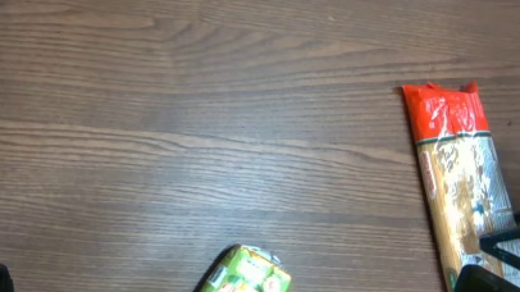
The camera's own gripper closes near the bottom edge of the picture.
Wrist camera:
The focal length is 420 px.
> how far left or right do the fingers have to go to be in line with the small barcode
My estimate is 0.7 cm left.
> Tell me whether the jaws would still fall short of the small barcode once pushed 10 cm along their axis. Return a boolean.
true
